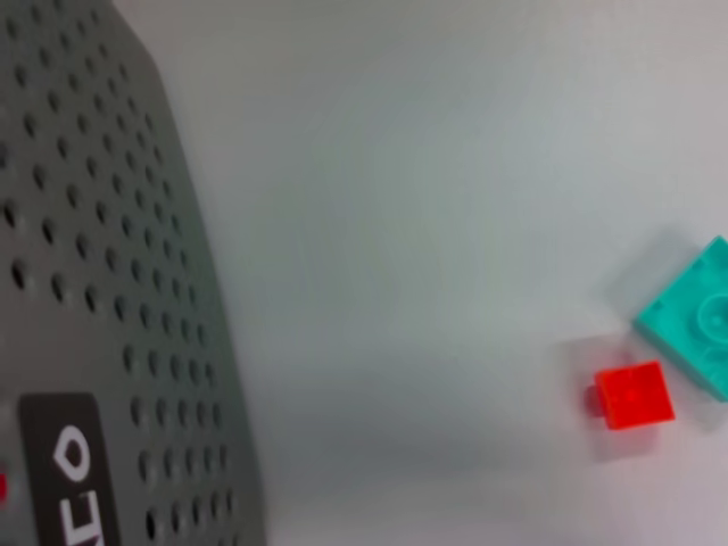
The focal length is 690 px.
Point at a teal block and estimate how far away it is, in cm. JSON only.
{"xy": [686, 321], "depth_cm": 18.5}
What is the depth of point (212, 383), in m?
0.174
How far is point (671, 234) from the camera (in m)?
0.199
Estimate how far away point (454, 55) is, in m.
0.219
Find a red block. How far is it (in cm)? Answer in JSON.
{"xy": [633, 391], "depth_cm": 18.2}
